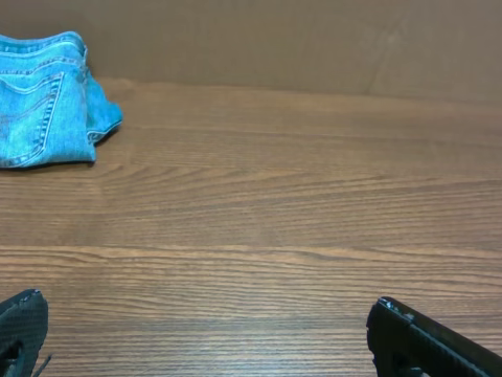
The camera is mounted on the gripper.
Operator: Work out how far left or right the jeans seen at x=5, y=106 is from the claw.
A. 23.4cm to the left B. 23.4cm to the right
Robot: A
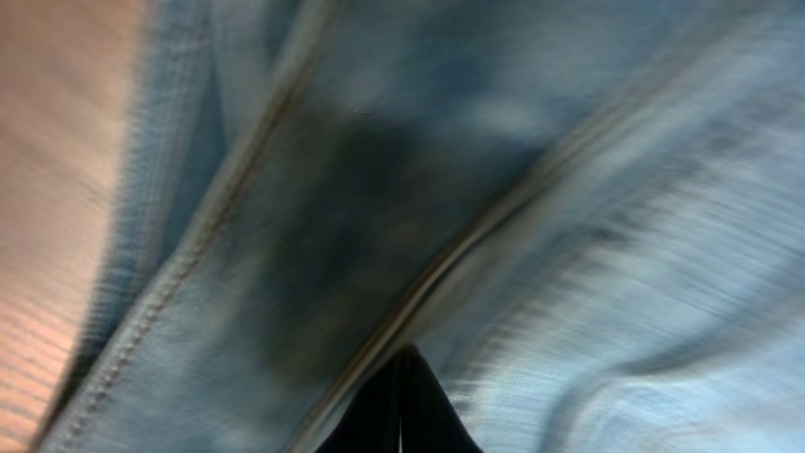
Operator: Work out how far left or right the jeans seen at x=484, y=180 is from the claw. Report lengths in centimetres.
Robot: 2.0cm to the right
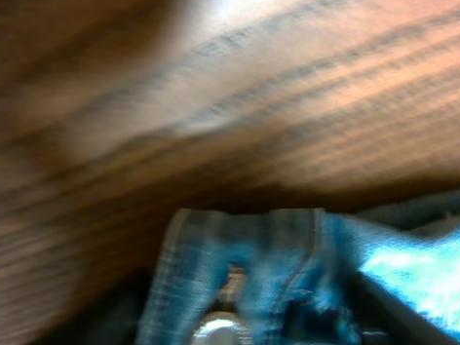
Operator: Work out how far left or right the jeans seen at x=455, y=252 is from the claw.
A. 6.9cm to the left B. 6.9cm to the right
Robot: B
